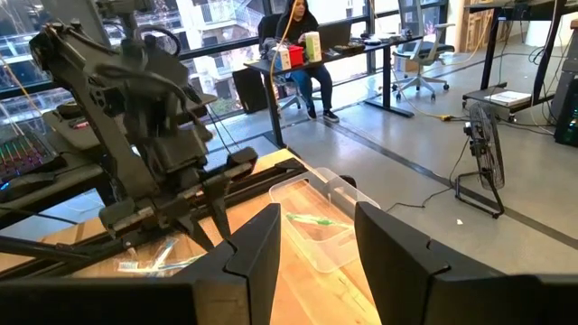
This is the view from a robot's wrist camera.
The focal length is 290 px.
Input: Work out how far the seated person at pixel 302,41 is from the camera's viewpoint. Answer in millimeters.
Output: 2371
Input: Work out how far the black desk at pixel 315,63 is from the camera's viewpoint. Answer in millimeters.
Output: 2345
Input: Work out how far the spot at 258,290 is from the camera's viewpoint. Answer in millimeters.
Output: 68
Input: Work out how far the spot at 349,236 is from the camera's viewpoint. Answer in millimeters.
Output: 493
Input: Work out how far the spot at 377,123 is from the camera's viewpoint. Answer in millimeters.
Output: 3115
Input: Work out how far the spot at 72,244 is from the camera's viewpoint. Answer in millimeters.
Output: 620
